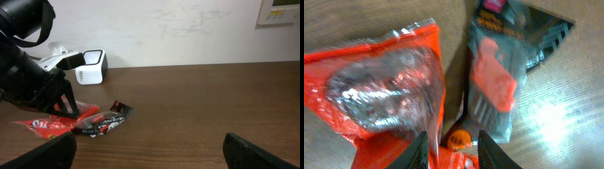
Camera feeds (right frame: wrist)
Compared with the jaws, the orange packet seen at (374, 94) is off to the left.
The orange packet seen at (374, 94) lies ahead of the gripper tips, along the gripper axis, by 2.0 cm.
